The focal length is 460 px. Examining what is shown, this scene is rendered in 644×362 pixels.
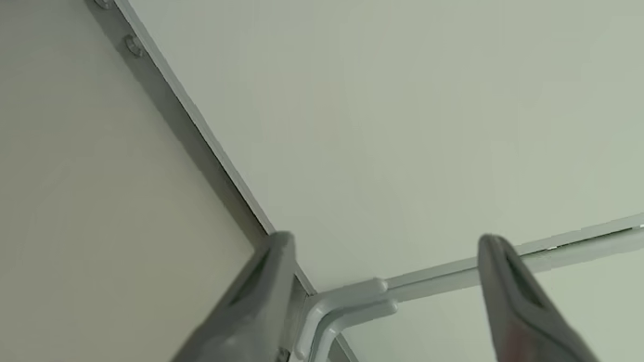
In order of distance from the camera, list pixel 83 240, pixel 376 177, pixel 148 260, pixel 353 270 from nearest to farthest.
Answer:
1. pixel 83 240
2. pixel 148 260
3. pixel 376 177
4. pixel 353 270

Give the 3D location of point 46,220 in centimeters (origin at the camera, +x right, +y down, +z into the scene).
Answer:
(-33.9, 5.0, 59.6)

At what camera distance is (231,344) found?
75mm

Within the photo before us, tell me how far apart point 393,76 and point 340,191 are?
9.27 inches

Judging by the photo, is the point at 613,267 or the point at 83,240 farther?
the point at 613,267

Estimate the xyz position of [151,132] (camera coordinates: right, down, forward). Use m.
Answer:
(-0.284, -0.080, 0.814)

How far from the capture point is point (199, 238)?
2.721 feet

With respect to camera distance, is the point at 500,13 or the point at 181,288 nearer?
the point at 500,13

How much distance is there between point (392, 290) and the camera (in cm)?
94.8

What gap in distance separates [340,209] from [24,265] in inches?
19.50

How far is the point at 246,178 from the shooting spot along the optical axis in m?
0.868

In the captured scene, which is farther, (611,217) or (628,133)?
(611,217)

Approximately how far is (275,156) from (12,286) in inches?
16.98

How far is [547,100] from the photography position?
0.692 m

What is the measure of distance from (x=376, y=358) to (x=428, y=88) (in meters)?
0.678

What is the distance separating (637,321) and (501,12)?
0.714 metres

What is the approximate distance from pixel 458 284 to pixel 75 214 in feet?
2.258

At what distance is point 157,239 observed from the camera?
0.742 meters

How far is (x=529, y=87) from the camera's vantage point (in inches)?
27.13

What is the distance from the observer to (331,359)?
101.6 cm

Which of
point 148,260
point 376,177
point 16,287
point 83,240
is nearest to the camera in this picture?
point 16,287

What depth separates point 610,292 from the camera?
2.793ft

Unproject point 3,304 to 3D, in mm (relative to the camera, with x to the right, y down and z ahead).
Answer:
(-346, 136, 515)
